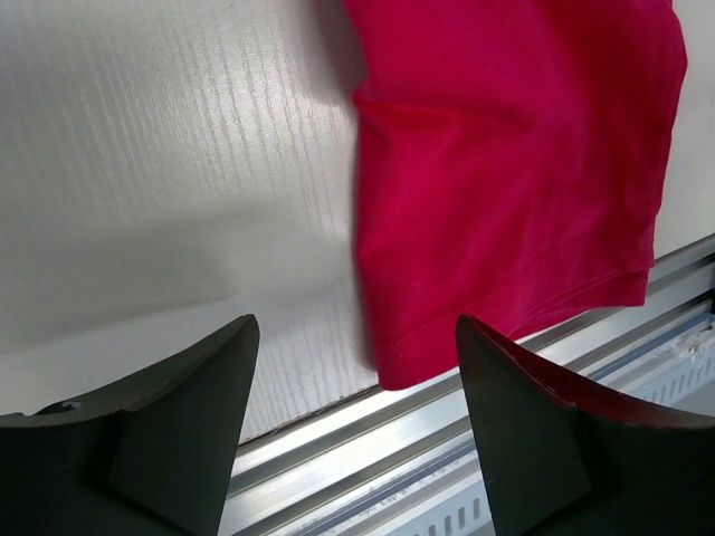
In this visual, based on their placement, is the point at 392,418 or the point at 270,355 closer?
the point at 270,355

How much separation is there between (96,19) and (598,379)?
30.6 cm

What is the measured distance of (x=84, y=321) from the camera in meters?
0.142

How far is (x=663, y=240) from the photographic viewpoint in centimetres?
26.2

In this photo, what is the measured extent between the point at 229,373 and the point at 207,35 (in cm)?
10.0

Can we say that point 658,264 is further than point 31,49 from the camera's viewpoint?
Yes

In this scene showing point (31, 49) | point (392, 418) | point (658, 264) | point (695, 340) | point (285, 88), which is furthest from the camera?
point (695, 340)

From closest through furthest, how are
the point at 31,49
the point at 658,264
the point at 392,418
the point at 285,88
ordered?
the point at 31,49 < the point at 285,88 < the point at 392,418 < the point at 658,264

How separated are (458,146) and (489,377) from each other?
0.096 m

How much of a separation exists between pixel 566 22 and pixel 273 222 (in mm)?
142

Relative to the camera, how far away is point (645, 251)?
8.83 inches

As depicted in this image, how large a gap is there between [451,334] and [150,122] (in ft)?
0.466

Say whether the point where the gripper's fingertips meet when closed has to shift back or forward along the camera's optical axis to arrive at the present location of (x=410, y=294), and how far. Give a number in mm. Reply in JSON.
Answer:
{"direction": "forward", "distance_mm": 31}

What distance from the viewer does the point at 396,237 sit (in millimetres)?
173

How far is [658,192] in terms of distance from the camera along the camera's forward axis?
0.210m

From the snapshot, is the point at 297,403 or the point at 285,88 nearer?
the point at 285,88

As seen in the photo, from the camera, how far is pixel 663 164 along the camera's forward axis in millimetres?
202

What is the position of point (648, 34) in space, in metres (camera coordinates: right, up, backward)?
(0.117, 0.094, -0.168)

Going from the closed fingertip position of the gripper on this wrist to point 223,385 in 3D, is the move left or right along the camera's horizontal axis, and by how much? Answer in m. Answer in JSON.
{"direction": "left", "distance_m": 0.032}

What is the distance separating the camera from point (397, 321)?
18.0cm

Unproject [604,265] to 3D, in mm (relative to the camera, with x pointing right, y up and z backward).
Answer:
(135, 5, -229)

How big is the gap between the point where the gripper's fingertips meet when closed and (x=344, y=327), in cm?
3.5

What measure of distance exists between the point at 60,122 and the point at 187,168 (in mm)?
35

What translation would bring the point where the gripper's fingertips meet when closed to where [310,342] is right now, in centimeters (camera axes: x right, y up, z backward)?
(-1.6, -1.1, -3.0)

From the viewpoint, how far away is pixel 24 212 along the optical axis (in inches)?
4.95

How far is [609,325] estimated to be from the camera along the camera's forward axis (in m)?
0.263

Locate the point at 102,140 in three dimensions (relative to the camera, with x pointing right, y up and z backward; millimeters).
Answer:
(-74, 39, -128)
